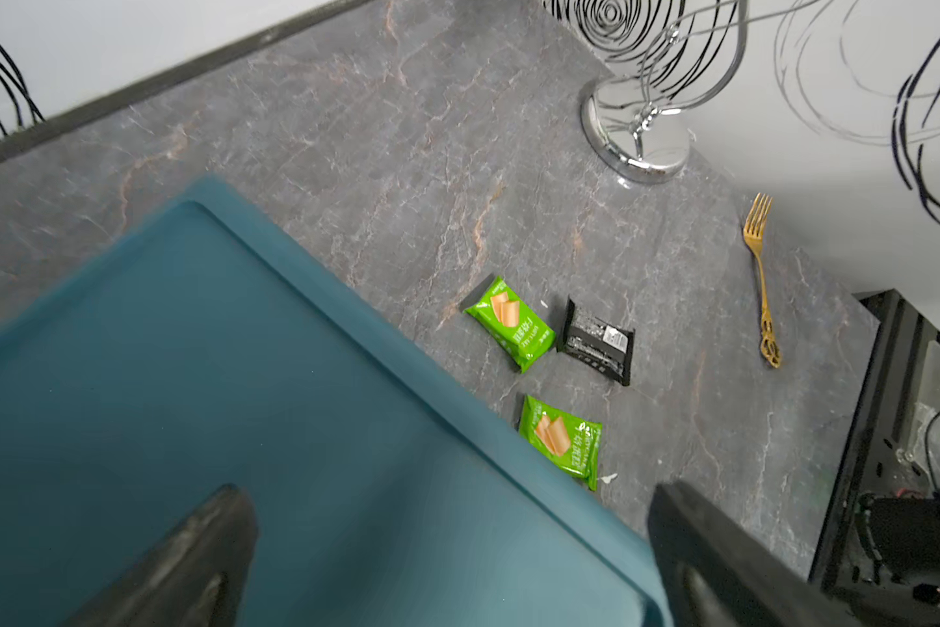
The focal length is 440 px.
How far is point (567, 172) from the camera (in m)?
0.506
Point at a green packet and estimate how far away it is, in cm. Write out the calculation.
Position in the image: (509, 319)
Edge pixels: (483, 293), (541, 355)
Span in the image = sqrt((541 - 483)^2 + (355 - 293)^2) = 85 px
Real span: about 7.3 cm
Distance = focal length * real span / span in the image = 440 * 7.3 / 85 = 37.8 cm
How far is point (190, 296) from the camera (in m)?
0.132
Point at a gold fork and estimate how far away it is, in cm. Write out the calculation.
Position in the image: (756, 219)
Edge pixels: (756, 196), (765, 358)
Span in the image = sqrt((765 - 756)^2 + (358 - 196)^2) = 162 px
Real span: about 19.4 cm
Distance = focal length * real span / span in the image = 440 * 19.4 / 162 = 52.7 cm
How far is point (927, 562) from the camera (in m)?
0.361
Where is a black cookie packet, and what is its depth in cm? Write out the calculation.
Position in the image: (591, 341)
Edge pixels: (564, 325), (630, 359)
Span in the image = sqrt((630 - 564)^2 + (359 - 325)^2) = 74 px
Real span: about 7.2 cm
Distance = focal length * real span / span in the image = 440 * 7.2 / 74 = 42.8 cm
